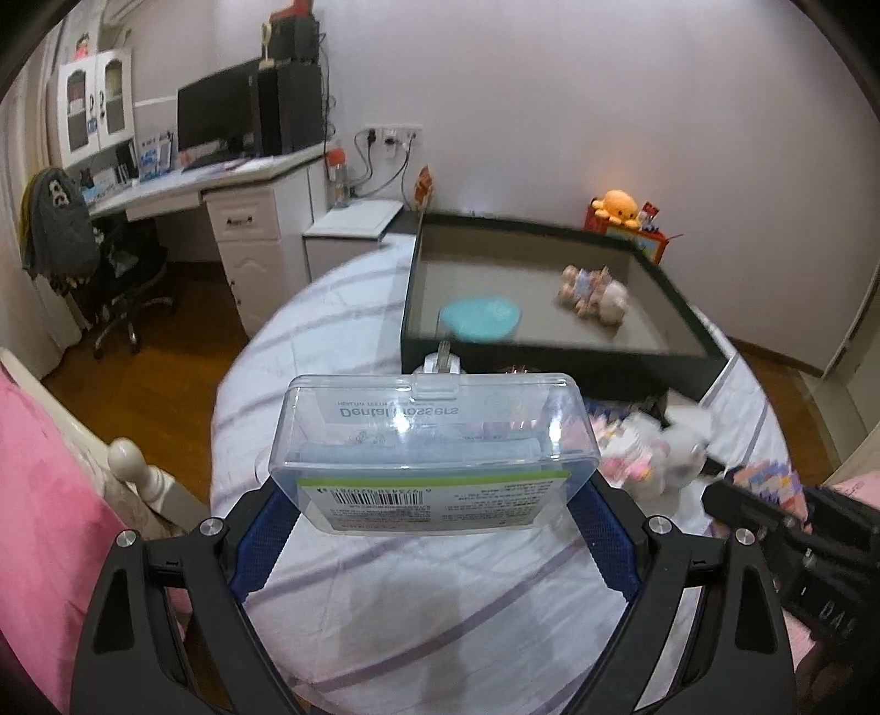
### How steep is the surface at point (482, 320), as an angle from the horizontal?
~1°

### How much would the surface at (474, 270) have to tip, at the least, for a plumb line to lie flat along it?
~88°

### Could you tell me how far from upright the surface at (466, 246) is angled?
~14°

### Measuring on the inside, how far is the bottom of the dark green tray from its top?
~5.0 centimeters

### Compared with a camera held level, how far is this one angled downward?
~43°

